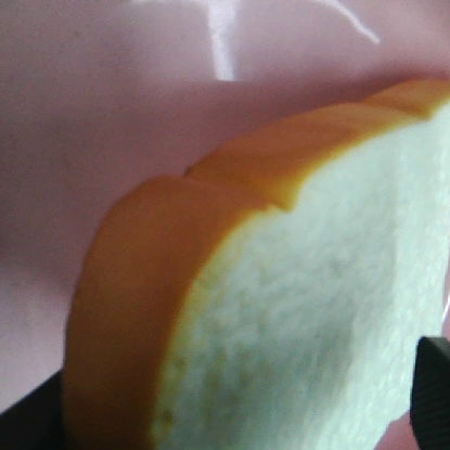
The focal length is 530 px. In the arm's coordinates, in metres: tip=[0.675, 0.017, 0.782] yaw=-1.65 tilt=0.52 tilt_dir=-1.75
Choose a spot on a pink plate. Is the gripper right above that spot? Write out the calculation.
Pink plate: pixel (60, 102)
Going straight down, the gripper lands at: (191, 293)
Error right in the image ≈ -0.030 m
Error up in the image ≈ 0.056 m
Image right, in the arm's axes = (cos(yaw), sin(yaw)) = (cos(-1.65), sin(-1.65)) = (-0.079, -0.997)
Image up, in the arm's axes = (-sin(yaw), cos(yaw)) = (0.997, -0.079)
Move = error right · image right + error up · image up = -0.030 · (-0.079, -0.997) + 0.056 · (0.997, -0.079) = (0.058, 0.025) m
Target = tip + move = (0.675, 0.017) + (0.058, 0.025) = (0.733, 0.042) m
Length of the move = √(0.058² + 0.025²) = 0.063 m
Lined up (within 0.02 m)? 0.063 ≥ 0.02, so no
